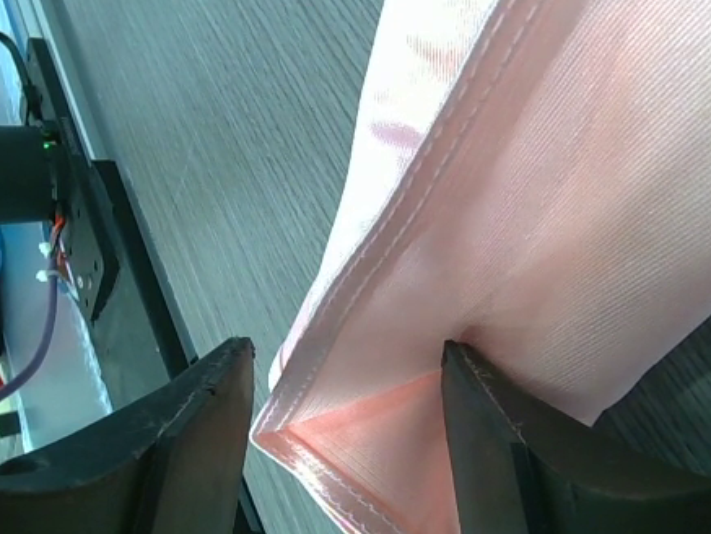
Q: depth of the spot at pixel (52,422)
Reply in plain English.
A: That's 598 mm.
Q: depth of the spot at pixel (581,386)
Reply in plain English.
A: That's 121 mm.
Q: depth of the spot at pixel (409,334)
Reply in plain English.
A: That's 134 mm.
Q: depth of the spot at pixel (25,443)
Reply in plain English.
A: That's 759 mm.
Q: depth of the spot at pixel (213,298)
Reply in plain English.
A: That's 271 mm.
Q: depth of the spot at pixel (680,160)
Reply in plain English.
A: That's 99 mm.
Q: Quick one: depth of the spot at pixel (353,65)? Reply in plain English.
A: 176 mm, roughly.
